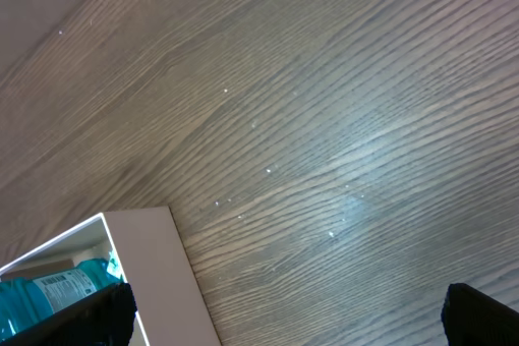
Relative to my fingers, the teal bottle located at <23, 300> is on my left.
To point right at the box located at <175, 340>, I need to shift 4.3 inches left and 8.3 inches down.
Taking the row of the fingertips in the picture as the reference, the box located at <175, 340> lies below it.
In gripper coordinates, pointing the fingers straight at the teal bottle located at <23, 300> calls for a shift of 10.6 inches left and 7.0 inches down.
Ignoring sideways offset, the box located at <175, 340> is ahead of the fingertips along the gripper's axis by 6.3 inches.
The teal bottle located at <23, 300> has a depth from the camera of 13.2 inches.
